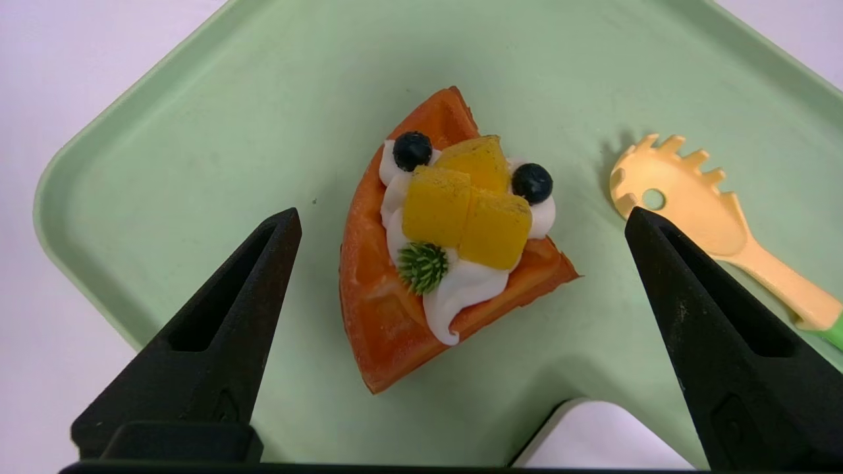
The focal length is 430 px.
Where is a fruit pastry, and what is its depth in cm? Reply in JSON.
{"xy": [452, 259], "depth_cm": 12.9}
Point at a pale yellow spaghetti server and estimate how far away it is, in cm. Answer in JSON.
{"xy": [703, 211], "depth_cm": 16.8}
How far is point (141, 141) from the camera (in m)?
0.186
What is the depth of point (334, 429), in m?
0.164
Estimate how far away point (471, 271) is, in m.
0.128
